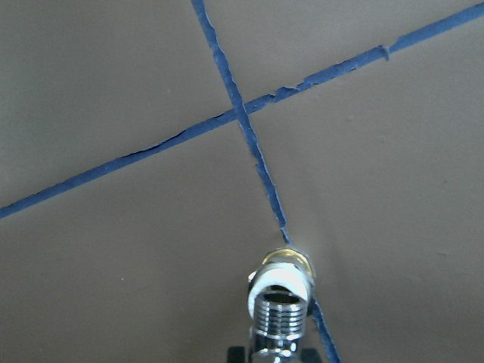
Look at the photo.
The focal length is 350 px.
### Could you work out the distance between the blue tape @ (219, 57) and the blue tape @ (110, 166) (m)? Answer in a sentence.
Measured point to point, the blue tape @ (219, 57) and the blue tape @ (110, 166) are 0.141 metres apart.

